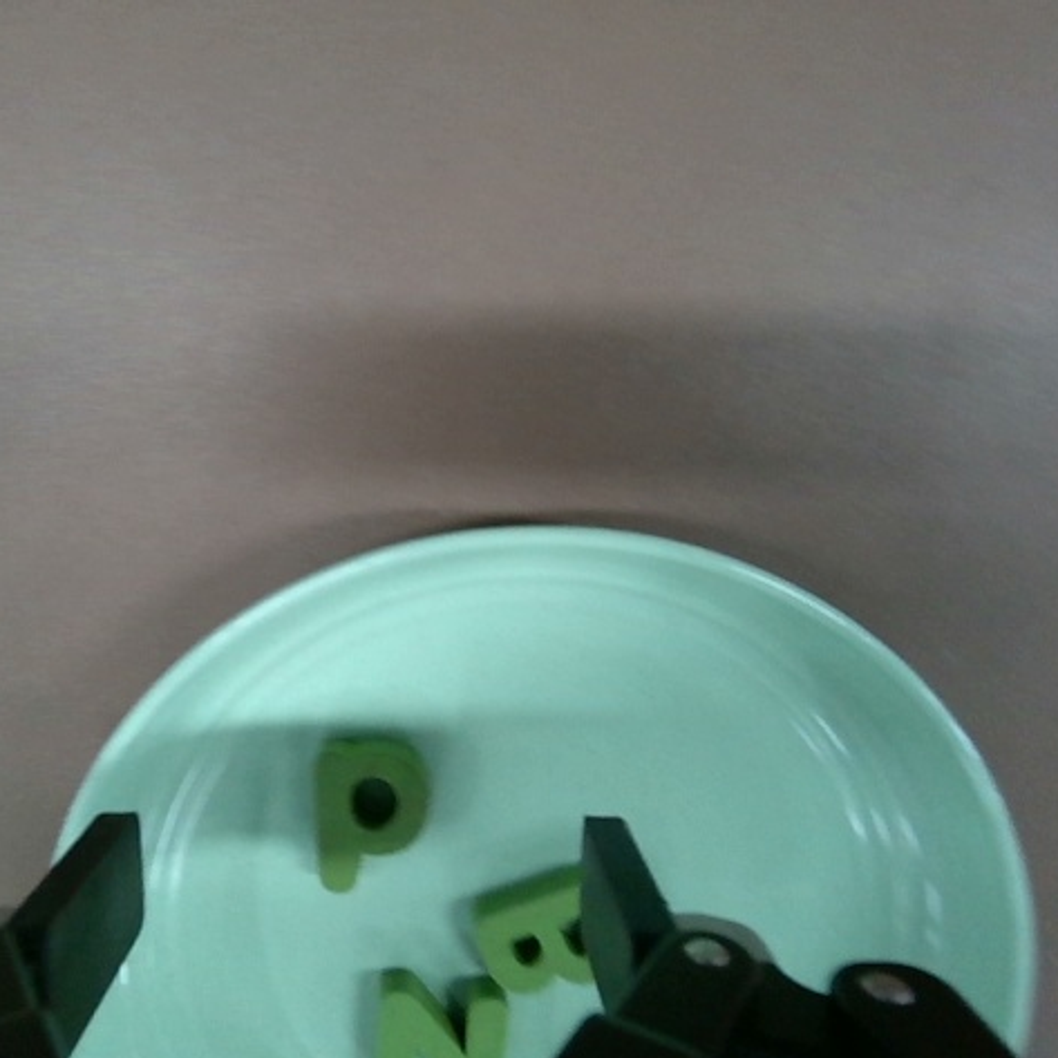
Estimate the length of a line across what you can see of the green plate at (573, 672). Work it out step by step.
Physical size ≈ 17.5 cm
Edge pixels: (71, 812), (990, 779)
Apparent size = √((990 − 71)² + (812 − 779)²) = 920 px
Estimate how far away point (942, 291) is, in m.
0.172
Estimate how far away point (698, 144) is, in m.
0.167
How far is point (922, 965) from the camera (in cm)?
18.7
